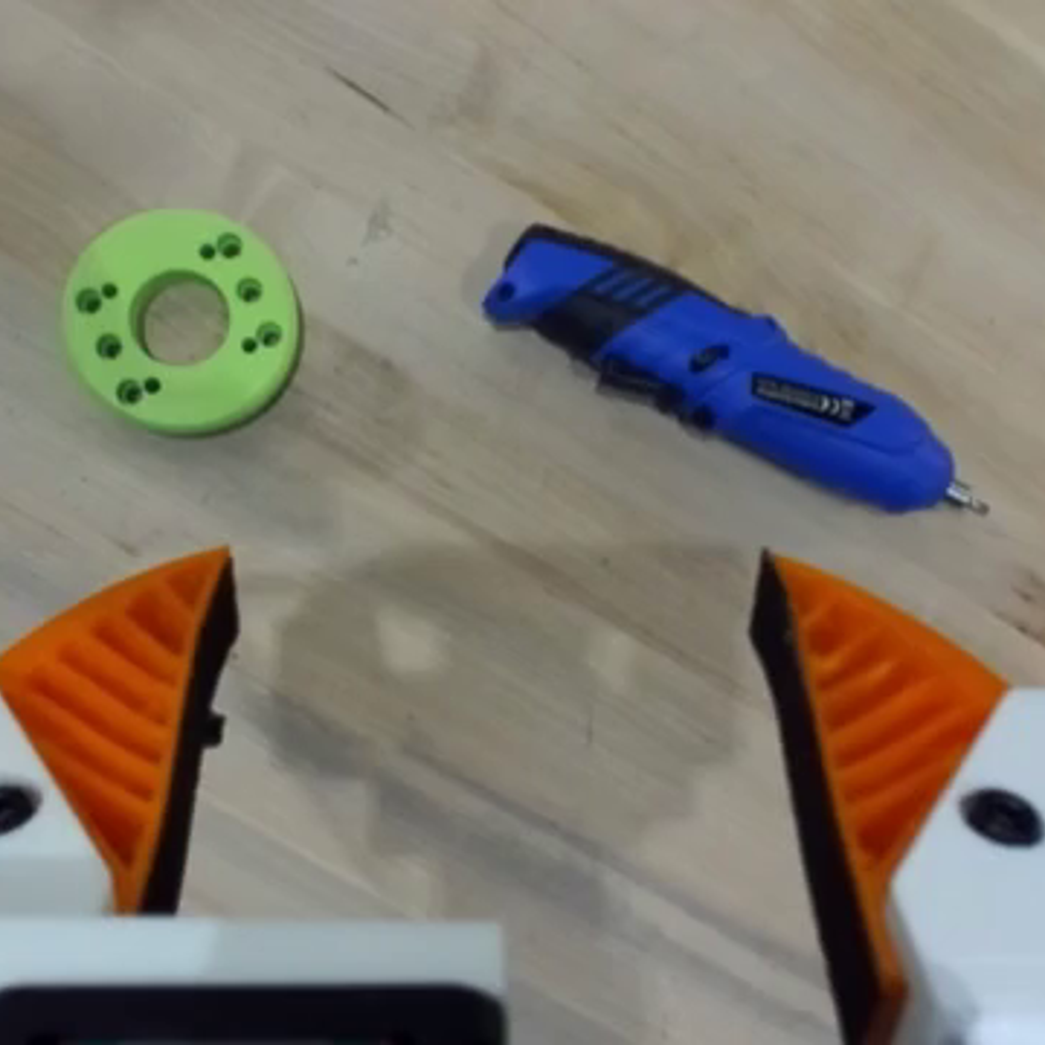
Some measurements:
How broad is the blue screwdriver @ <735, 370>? The width of the blue screwdriver @ <735, 370> is 4.9 cm.
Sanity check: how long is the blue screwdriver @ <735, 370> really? Tip to tip, the blue screwdriver @ <735, 370> measures about 20.5 cm.
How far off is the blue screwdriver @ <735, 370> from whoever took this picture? From the viewpoint of this photo, the blue screwdriver @ <735, 370> is 41.2 cm away.
